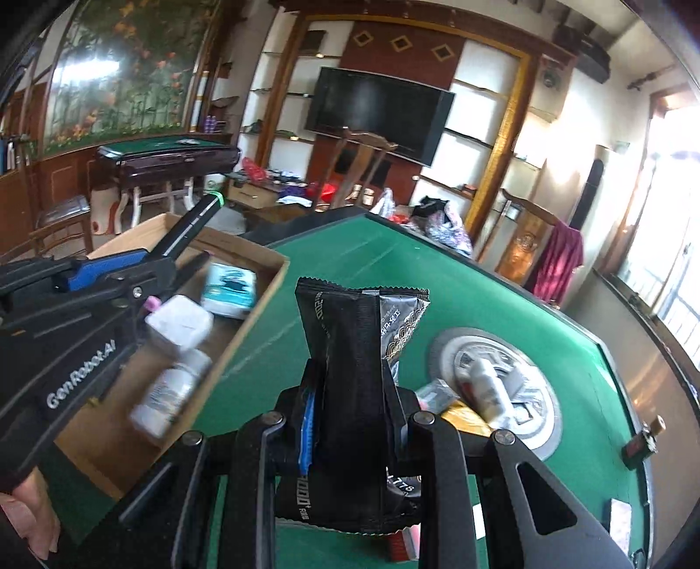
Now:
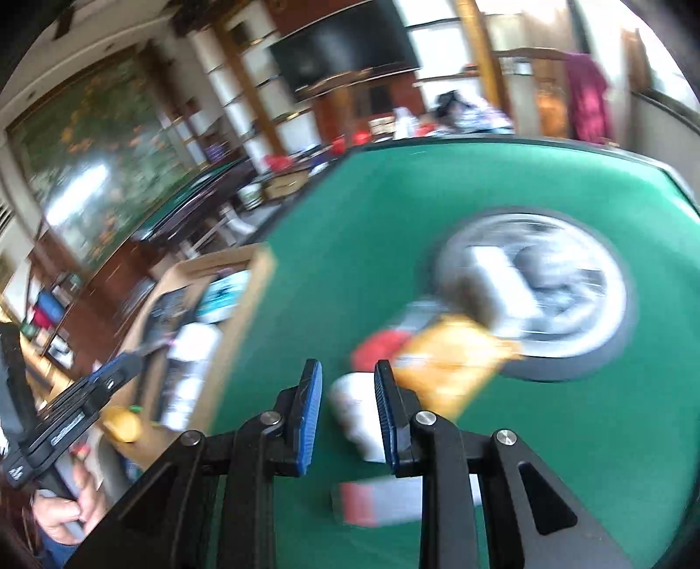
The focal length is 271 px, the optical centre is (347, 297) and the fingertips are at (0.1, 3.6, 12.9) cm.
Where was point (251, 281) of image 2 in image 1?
[266, 291]
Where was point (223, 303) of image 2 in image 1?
[231, 298]
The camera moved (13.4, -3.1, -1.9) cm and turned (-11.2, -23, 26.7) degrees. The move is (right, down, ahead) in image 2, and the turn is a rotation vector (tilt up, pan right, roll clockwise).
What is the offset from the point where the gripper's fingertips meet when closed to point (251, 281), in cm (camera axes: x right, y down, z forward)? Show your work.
Match in image 1: (266, 291)
Lens distortion: small
Corrected for the turn = (266, 291) rotated by (11.2, 23, -26.7) degrees = (367, 251)
Parallax in x = 367 - 251 = 116 px
Pixels from centre = 367 - 347 = 20 px
Depth = (focal length × move right - pixels from centre × move ahead) / parallax = (271 × 13.4 - 20 × (-1.9)) / 116 = (3631.4 - (-38)) / 116 = 3669.4 / 116 = 31.6 cm
Right of the camera ≈ -11.7 cm
Down from the camera ≈ -2.0 cm
Offset = (right, down, depth) - fingertips = (-11.7, -2.0, 31.6) - (0.1, 3.6, 12.9) = (-11.8, -5.6, 18.7) cm
Is that point where the fingertips would close? no
